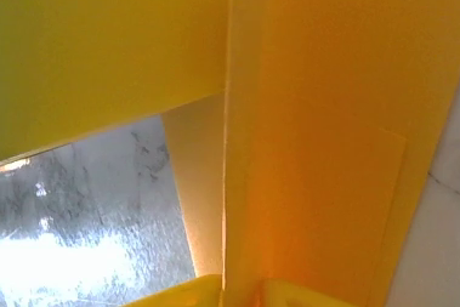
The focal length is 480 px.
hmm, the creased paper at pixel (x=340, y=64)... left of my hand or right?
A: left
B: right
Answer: B
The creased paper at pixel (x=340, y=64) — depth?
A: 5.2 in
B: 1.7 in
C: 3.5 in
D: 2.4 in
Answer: C
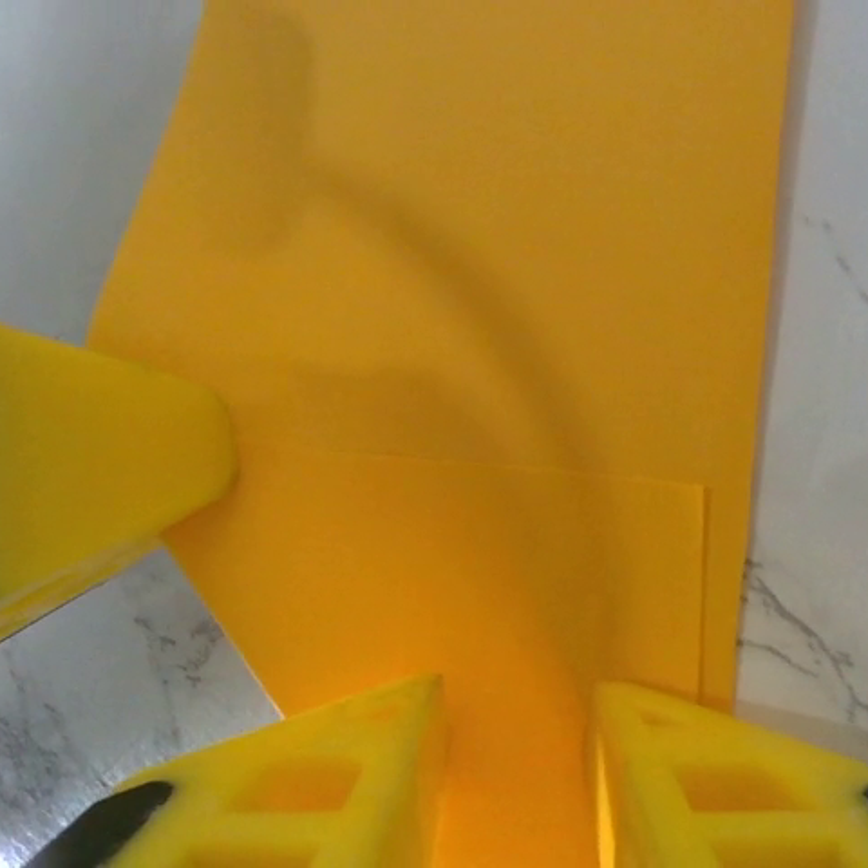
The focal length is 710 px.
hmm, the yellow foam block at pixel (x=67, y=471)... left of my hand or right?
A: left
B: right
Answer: A
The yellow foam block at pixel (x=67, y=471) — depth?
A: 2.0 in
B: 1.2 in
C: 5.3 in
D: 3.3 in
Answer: D
